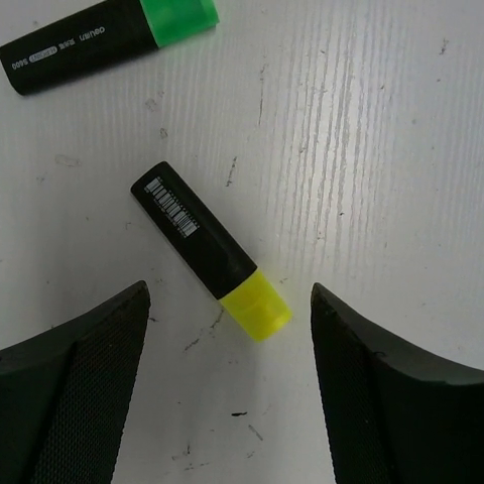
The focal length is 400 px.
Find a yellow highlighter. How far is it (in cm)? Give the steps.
Location: (220, 262)
Opposite edges: (146, 173), (277, 330)
Apparent size = √((277 - 146)² + (330 - 173)²) = 204 px
Real size ≈ 10.5 cm
Distance from the camera = focal length × real size / apparent size = 400 × 10.5 / 204 = 20.6 cm
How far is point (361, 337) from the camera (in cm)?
9.4
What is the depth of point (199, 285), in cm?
21.6
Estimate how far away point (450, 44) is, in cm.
19.9
